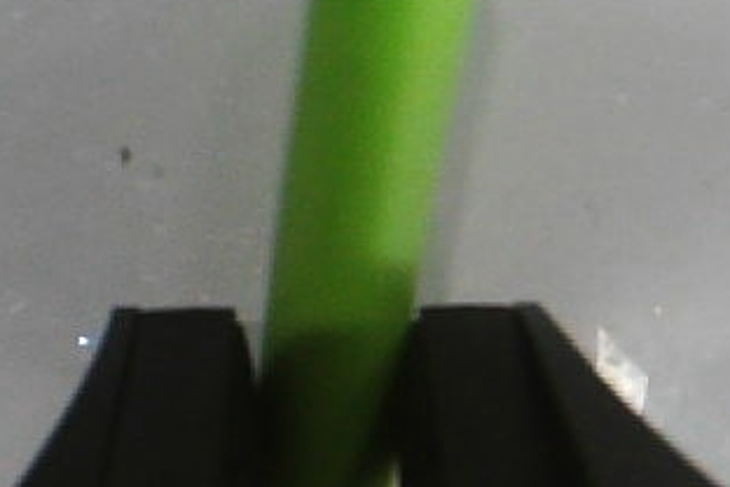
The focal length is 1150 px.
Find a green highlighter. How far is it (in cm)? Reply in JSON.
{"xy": [361, 230], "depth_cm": 10.5}
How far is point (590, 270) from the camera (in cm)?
12.5
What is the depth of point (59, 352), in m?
0.128
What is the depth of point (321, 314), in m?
0.107
